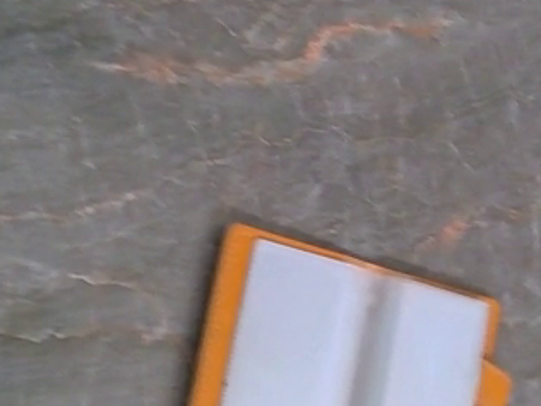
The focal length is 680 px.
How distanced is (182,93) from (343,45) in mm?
83

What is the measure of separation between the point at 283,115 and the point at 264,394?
0.118 metres

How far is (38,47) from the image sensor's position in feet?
0.810

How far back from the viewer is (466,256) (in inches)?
13.32

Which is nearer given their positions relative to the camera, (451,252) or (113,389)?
(113,389)

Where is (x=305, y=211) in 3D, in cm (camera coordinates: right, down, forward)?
(1.6, 0.4, 29.5)

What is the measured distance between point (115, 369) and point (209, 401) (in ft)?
0.124

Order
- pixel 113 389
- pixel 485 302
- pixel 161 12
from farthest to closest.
pixel 485 302 → pixel 161 12 → pixel 113 389

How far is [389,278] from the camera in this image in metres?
0.302

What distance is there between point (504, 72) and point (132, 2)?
7.92 inches

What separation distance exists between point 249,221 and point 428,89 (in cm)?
11.9

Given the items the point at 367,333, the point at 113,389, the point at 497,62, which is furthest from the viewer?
the point at 497,62

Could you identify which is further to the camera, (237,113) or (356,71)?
(356,71)

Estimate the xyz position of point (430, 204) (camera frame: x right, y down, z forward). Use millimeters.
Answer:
(79, 1, 329)

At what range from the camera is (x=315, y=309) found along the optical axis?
11.14 inches

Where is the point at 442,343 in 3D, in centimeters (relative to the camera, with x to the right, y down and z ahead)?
(8.1, 6.6, 30.9)

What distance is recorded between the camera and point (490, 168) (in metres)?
0.350

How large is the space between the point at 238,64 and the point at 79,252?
0.101 metres

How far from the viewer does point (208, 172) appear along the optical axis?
0.274 metres

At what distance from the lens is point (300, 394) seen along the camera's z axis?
27.6cm

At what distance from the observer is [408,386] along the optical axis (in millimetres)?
298

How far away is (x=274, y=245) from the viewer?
27.5 centimetres
